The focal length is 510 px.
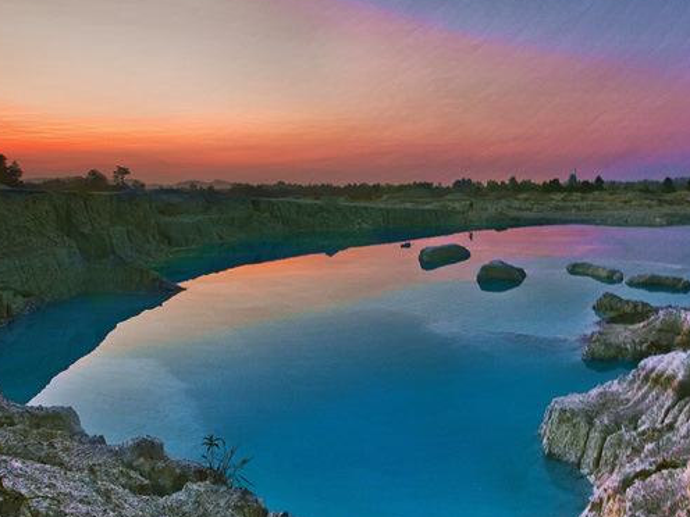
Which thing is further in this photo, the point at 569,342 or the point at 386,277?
the point at 386,277

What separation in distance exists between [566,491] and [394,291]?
1635cm

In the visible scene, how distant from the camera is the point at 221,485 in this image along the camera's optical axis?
5619 millimetres

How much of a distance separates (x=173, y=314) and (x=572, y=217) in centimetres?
5369

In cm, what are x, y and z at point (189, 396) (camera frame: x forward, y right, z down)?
(1280, -374, 339)

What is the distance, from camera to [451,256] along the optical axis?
107 ft

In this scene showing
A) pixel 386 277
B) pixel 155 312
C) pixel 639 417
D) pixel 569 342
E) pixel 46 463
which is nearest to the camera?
pixel 46 463

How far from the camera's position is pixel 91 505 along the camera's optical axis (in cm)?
426

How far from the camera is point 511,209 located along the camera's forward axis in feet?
225

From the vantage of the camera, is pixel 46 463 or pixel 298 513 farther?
pixel 298 513

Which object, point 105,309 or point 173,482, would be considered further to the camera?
point 105,309

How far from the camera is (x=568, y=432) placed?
28.1 feet

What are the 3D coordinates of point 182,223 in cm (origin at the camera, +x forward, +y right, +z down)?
(3905, -1191, -262)

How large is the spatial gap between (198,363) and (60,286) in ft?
36.8

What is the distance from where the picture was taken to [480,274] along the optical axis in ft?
81.8

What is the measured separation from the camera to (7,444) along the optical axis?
5.40 m

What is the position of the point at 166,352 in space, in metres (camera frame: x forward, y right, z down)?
(16.26, -5.47, 2.91)

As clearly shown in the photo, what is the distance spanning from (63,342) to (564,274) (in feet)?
73.8

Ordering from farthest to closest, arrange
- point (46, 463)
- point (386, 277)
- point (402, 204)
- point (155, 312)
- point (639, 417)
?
1. point (402, 204)
2. point (386, 277)
3. point (155, 312)
4. point (639, 417)
5. point (46, 463)

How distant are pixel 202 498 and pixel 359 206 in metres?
50.8

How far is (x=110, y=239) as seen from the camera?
95.0 feet

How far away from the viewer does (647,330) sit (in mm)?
13639

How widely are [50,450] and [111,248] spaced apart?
2500 cm
